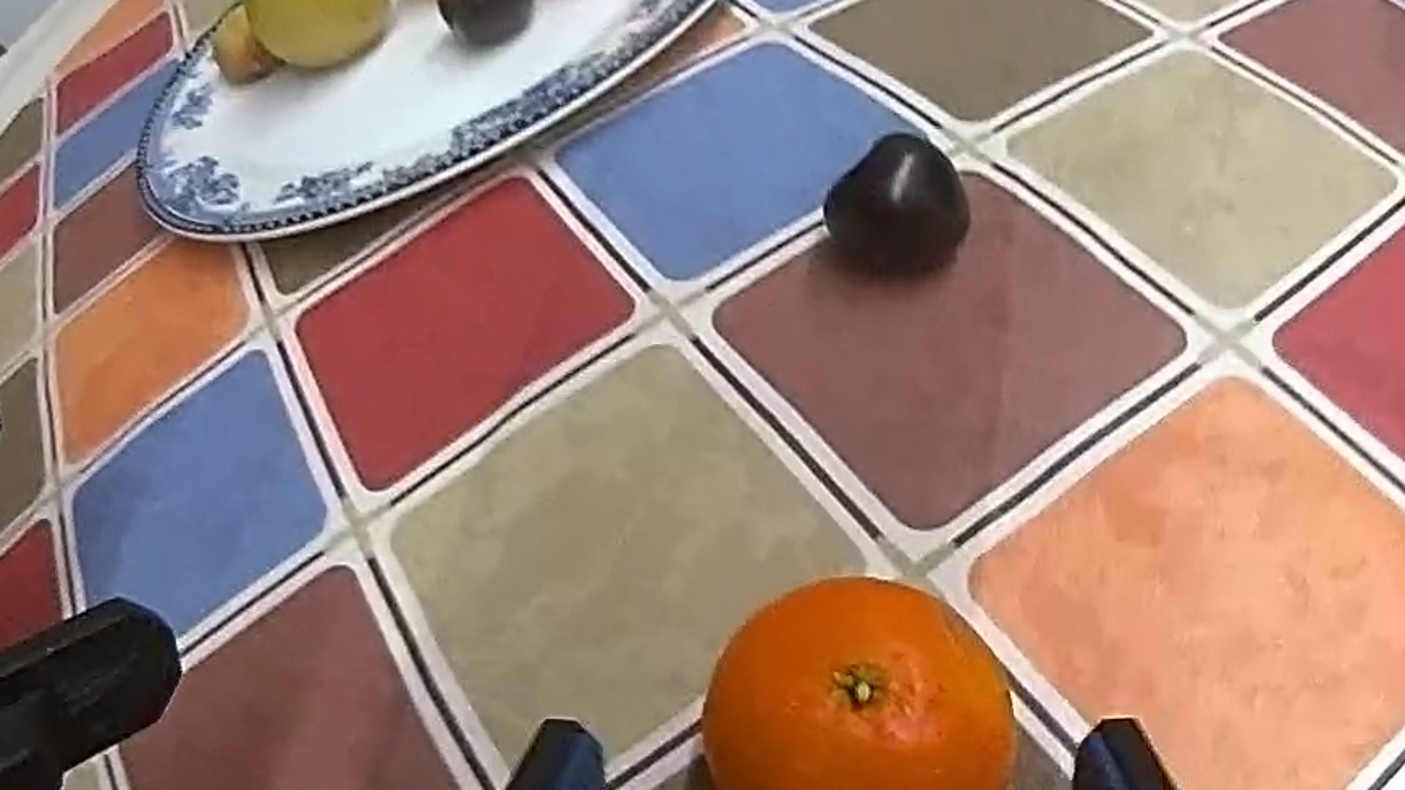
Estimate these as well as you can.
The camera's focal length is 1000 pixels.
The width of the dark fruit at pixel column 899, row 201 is 2.7 cm.
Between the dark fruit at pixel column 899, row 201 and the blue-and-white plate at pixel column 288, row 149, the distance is 19.3 cm.
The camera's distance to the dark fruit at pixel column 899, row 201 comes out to 17.9 cm.
